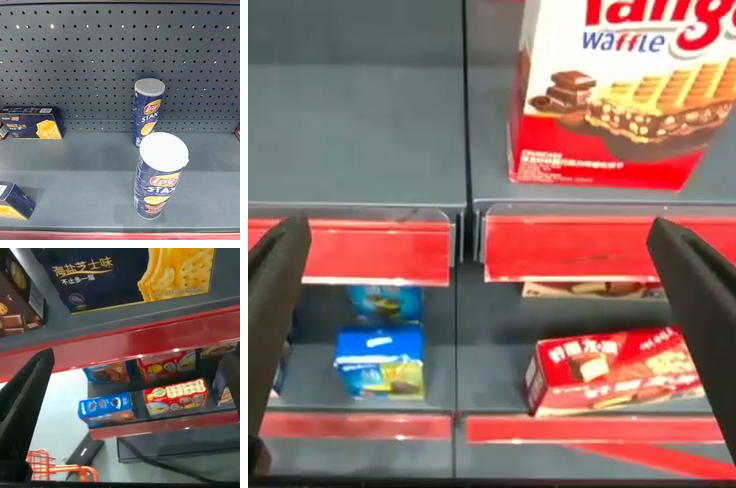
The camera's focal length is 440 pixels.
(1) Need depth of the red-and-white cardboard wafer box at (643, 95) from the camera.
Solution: About 21.3 centimetres.
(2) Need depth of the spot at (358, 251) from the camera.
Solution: About 25.2 centimetres.
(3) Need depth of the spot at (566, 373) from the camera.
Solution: About 51.7 centimetres.
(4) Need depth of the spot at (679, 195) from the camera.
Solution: About 26.5 centimetres.
